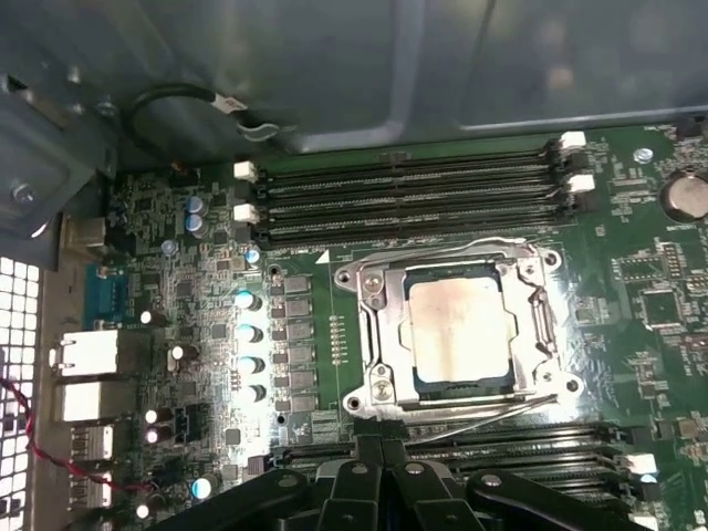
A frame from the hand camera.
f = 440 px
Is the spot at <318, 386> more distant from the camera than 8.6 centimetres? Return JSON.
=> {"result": true}
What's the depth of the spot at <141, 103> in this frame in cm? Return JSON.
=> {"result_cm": 15.9}
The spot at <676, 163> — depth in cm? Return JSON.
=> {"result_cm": 20.8}
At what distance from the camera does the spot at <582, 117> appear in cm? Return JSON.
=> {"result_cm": 20.6}
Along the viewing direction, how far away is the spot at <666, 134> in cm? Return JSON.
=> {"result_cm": 21.1}
